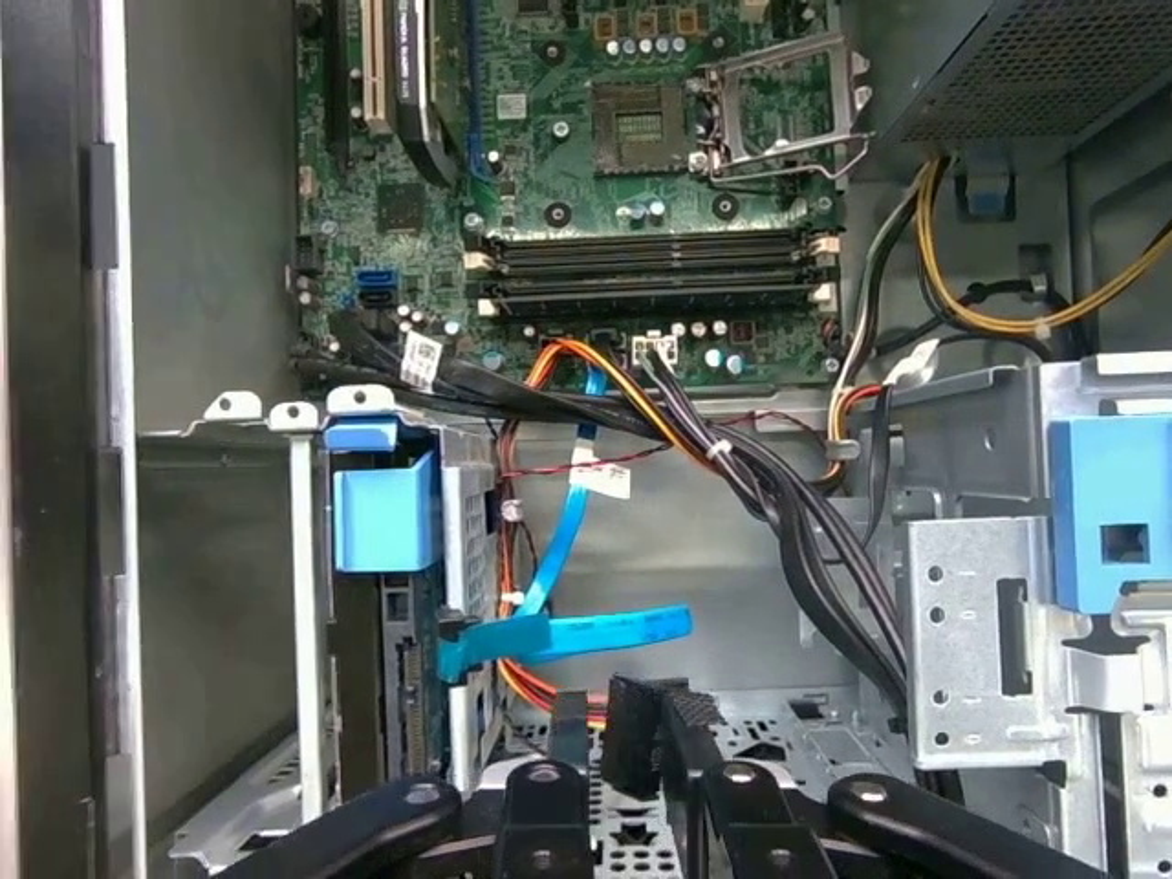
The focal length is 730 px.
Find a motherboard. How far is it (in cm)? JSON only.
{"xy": [506, 200], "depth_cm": 32.9}
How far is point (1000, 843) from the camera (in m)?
0.093
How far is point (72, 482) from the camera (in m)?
0.173
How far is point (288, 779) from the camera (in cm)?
23.4
